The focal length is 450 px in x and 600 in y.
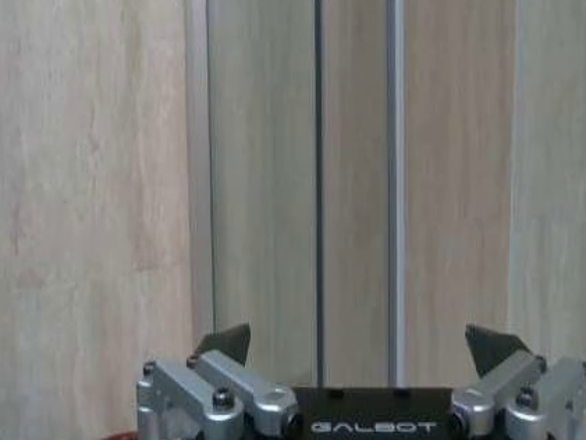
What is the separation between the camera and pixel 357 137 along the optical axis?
1.443 feet

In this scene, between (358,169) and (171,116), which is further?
(171,116)

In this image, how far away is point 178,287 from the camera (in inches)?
32.17

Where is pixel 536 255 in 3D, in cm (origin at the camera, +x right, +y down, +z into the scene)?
(63.2, 6.9, 112.3)

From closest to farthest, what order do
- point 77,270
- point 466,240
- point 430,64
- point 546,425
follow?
point 546,425, point 77,270, point 430,64, point 466,240

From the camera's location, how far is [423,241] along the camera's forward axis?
1.061 m

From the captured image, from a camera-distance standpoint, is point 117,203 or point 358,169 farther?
point 117,203

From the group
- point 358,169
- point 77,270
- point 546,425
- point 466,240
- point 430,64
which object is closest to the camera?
point 546,425

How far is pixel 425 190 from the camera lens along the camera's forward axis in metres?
1.049

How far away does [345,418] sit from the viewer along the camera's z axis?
14.4cm

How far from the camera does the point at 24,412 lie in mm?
736

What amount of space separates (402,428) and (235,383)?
0.053 metres

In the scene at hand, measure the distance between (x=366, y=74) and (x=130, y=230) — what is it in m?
0.494

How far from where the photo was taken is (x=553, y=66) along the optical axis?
3.433ft

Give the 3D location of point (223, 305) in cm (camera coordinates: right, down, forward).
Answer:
(-11.5, 10.8, 80.6)

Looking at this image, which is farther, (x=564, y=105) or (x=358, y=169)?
(x=564, y=105)

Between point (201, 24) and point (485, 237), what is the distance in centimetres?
81.3

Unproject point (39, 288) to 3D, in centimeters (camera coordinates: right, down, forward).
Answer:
(-37.6, 7.6, 72.6)

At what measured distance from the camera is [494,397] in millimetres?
143

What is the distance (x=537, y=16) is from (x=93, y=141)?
102.6 centimetres

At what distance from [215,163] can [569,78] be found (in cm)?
84.3

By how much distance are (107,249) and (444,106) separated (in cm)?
75.8

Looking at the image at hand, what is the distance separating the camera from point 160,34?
0.761 m
